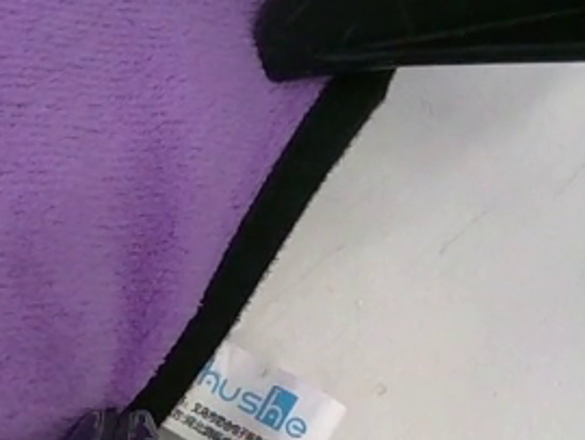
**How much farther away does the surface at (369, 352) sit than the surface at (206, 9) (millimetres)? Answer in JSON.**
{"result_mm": 27}

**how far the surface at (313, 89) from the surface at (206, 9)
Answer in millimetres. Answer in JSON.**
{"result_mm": 29}

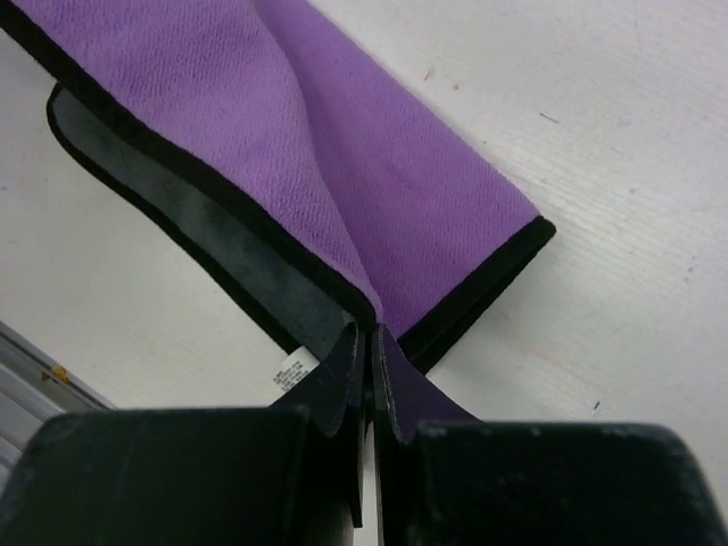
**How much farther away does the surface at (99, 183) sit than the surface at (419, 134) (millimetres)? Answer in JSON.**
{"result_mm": 67}

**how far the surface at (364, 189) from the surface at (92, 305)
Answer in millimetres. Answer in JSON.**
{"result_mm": 202}

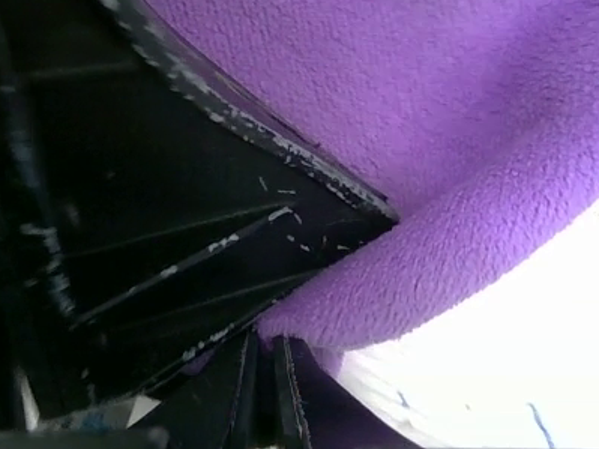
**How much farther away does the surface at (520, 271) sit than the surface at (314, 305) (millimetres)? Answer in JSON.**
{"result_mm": 40}

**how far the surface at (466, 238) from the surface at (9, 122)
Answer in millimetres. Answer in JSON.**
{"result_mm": 90}

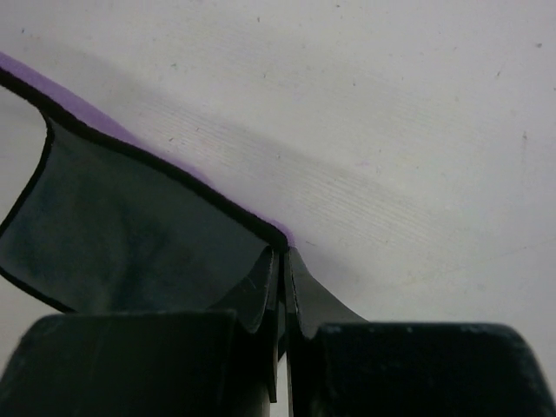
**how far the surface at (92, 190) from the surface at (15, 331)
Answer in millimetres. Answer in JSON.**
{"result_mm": 154}

